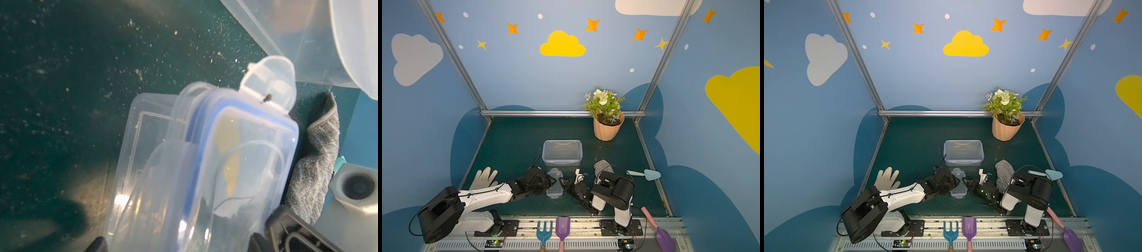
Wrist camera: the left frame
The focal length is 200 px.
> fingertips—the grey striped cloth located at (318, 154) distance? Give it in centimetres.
26.4 cm.
